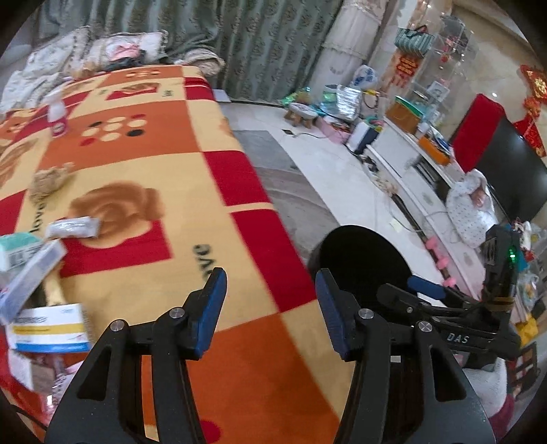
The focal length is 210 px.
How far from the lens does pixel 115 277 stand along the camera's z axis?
16.3 centimetres

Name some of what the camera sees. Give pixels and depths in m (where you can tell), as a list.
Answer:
- white TV cabinet (410, 164): 1.281 m
- crumpled tissue (46, 179)
- small spray bottle (58, 116)
- clear packet (74, 227)

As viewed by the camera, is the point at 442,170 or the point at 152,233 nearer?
the point at 152,233

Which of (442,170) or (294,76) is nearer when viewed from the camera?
(442,170)

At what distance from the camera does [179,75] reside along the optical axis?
0.583 m

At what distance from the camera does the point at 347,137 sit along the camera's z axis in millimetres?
1729

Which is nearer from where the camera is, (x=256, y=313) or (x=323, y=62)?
(x=256, y=313)

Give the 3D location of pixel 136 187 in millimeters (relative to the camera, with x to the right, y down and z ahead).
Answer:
(-179, -48, 237)

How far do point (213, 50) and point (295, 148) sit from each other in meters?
1.057

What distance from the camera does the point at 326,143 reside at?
1.668m

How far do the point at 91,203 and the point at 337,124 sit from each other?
1.952 m

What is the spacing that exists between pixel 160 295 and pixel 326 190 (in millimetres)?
1157

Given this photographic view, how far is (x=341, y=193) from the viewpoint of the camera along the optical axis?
1240 mm

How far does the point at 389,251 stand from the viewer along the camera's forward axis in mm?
333

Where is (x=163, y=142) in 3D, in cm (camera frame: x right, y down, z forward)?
(-18.3, -13.7, 30.7)

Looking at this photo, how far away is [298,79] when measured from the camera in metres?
1.923

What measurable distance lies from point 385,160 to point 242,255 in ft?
5.485

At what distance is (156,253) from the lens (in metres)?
0.194
